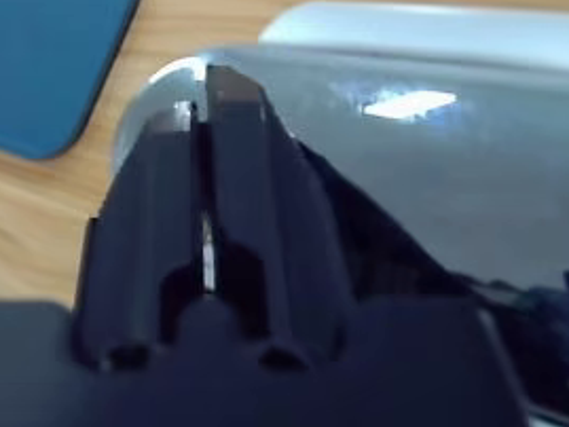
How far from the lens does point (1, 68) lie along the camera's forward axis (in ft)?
1.414

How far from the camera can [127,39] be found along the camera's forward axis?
0.398 metres

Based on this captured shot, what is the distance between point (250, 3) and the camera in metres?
0.371

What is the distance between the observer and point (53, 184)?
39.4 centimetres

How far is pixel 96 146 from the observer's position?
38.9 cm

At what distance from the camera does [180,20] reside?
1.270 ft

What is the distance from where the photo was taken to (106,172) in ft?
1.251
